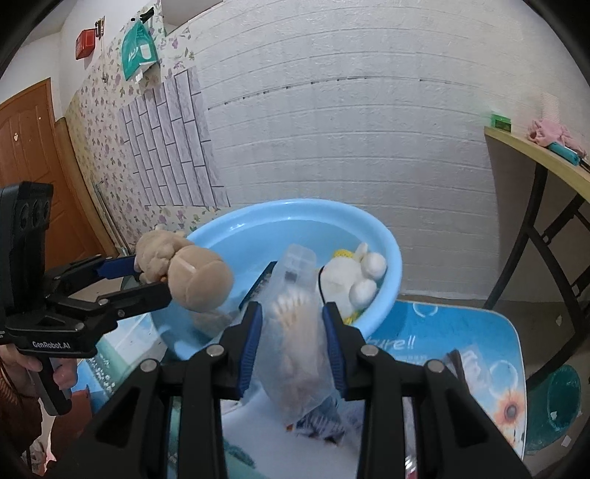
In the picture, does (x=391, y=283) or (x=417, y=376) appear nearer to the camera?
(x=417, y=376)

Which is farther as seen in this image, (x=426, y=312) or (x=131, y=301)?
(x=426, y=312)

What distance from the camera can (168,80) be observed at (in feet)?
1.970

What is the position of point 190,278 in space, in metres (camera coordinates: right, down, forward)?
(-0.062, 0.018, 0.127)

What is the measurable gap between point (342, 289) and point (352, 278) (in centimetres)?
1.4

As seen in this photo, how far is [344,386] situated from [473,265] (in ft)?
2.790

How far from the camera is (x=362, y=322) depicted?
136 mm

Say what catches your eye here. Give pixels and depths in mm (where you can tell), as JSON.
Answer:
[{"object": "tan plush toy", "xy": [191, 276], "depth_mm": 127}, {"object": "basin", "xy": [390, 273], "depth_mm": 167}, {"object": "clear plastic bag", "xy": [295, 343]}]

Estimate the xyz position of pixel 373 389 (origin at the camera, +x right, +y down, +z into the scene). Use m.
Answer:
(0.025, 0.044, 0.057)

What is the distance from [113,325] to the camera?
0.327ft

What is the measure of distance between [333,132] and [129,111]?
39.08 inches

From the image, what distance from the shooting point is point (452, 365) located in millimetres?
143

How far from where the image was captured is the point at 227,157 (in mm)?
747

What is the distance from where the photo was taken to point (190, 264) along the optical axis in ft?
0.434

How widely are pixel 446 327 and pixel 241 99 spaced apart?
76.8cm

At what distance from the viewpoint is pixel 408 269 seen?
75.5 centimetres

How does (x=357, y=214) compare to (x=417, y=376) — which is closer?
(x=417, y=376)

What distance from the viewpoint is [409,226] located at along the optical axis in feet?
2.155
